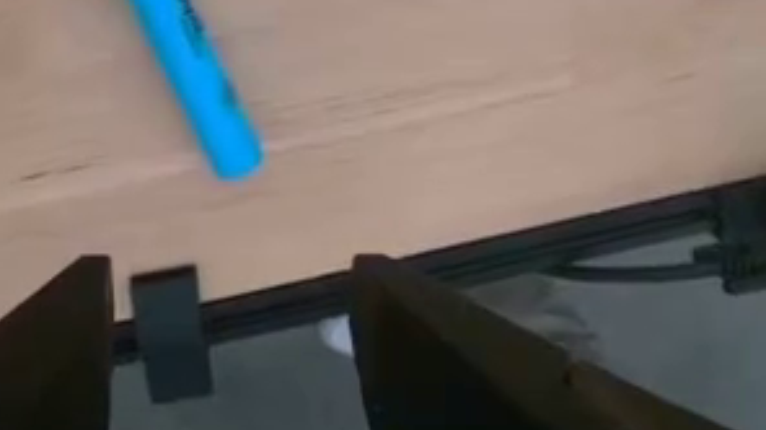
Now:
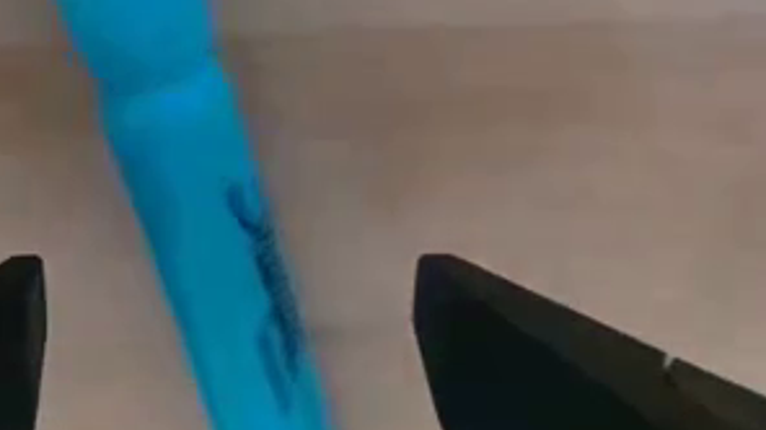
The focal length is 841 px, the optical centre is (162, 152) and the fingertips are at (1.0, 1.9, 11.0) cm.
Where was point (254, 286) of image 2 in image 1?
[175, 0]
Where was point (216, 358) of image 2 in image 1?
[160, 29]
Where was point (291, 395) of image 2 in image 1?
[200, 50]
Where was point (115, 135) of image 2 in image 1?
out of view
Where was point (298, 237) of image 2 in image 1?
out of view
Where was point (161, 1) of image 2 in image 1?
out of view
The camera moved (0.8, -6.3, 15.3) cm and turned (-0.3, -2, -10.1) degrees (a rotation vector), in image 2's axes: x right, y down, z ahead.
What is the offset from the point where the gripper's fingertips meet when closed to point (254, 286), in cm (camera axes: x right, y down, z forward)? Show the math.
Same point in image 1: (175, 0)
Lens distortion: small
Without the rotation = (175, 0) rotated by (0.3, 2, 10.1) degrees = (231, 2)
Shift in y = 2 - 286 = -284 px
Pixels from centre = 2 - 152 = -150 px
Depth = (focal length × move down - pixels from centre × move ahead) / shift = (841 × (-6.3) - (-150) × 15.3) / (-284) = (-5298.3 - (-2295)) / (-284) = -3003.3 / (-284) = 10.6 cm
Right of the camera = (x - centre x) × depth / focal length = (254 - 162) × 10.6 / 841 = 1.2 cm
Down from the camera = (y - centre y) × depth / focal length = (286 - 152) × 10.6 / 841 = 1.7 cm
From the fingertips = (right, down, depth) - fingertips = (1.2, 1.7, 10.6) - (1.0, 1.9, 11.0) = (0.2, -0.2, -0.4) cm
Between the fingers? yes
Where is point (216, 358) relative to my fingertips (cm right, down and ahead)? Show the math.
Same point in image 1: (160, 29)
Lens distortion: small
Without the rotation = (160, 29) rotated by (0.3, 2, 10.1) degrees = (211, 29)
Shift in y = 29 - 358 = -329 px
Pixels from centre = 29 - 152 = -123 px
Depth = (focal length × move down - pixels from centre × move ahead) / shift = (841 × (-6.3) - (-123) × 15.3) / (-329) = (-5298.3 - (-1881.9)) / (-329) = -3416.4 / (-329) = 10.4 cm
Right of the camera = (x - centre x) × depth / focal length = (216 - 162) × 10.4 / 841 = 0.7 cm
Down from the camera = (y - centre y) × depth / focal length = (358 - 152) × 10.4 / 841 = 2.5 cm
From the fingertips = (right, down, depth) - fingertips = (0.7, 2.5, 10.4) - (1.0, 1.9, 11.0) = (-0.3, 0.6, -0.6) cm
Between the fingers? yes
